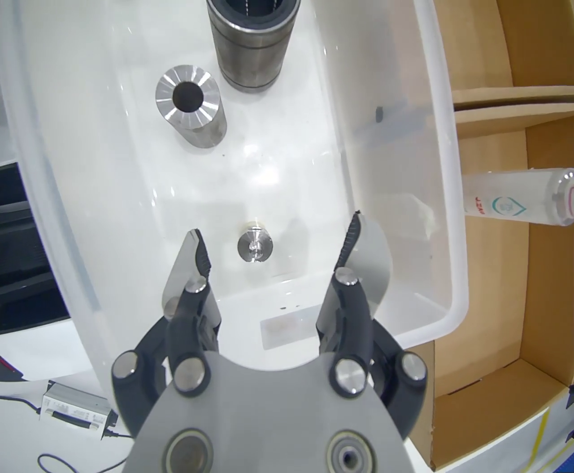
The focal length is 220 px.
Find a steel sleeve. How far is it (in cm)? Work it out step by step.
Pixel: (190, 105)
Edge pixels: (173, 126), (215, 83)
Size in the image = sqrt((215 - 173)^2 + (126 - 83)^2) = 60 px
Physical size: about 3.6 cm
Distance = focal length * physical size / size in the image = 220 * 3.6 / 60 = 13.2 cm
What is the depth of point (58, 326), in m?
0.40
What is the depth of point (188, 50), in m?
0.17
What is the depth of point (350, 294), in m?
0.08
